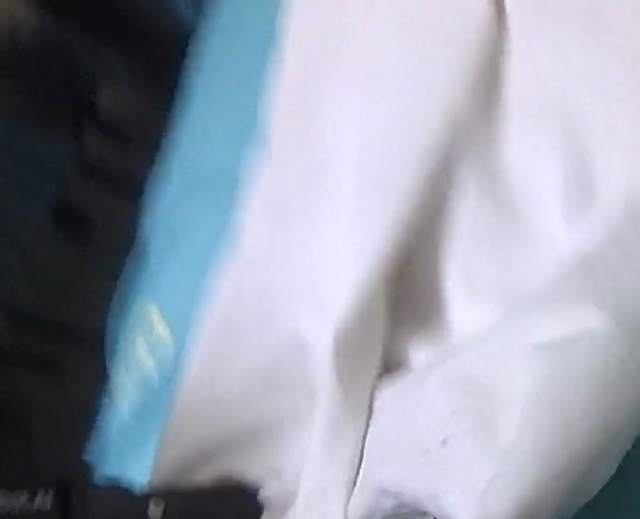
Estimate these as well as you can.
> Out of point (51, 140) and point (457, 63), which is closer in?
Point (457, 63) is the nearer one.
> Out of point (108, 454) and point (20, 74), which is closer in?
Point (108, 454) is the nearer one.
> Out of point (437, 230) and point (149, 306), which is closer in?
Point (437, 230) is the nearer one.
